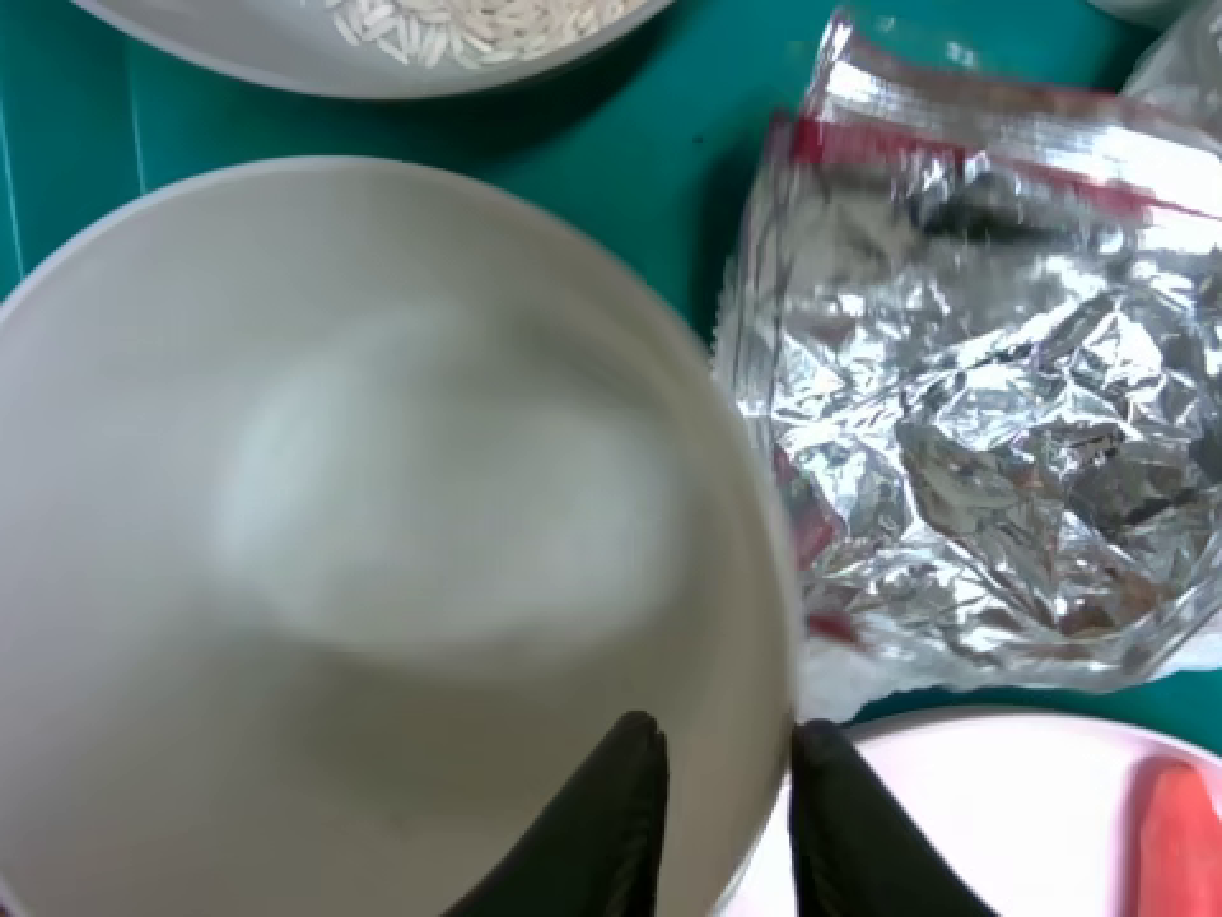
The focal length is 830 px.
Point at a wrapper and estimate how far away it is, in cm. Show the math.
Pixel: (1075, 378)
Edges: (1009, 681), (1181, 127)
Size in pixels = sqrt((1181 - 1009)^2 + (681 - 127)^2) = 580 px
Actual size: about 9.1 cm
Distance from the camera = focal length * actual size / size in pixels = 830 * 9.1 / 580 = 13.0 cm
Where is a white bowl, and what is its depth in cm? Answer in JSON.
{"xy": [347, 523], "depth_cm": 14.4}
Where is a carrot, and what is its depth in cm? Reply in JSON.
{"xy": [1172, 818], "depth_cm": 17.1}
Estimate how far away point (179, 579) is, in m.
0.132
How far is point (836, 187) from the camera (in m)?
0.125
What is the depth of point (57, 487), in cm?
11.8
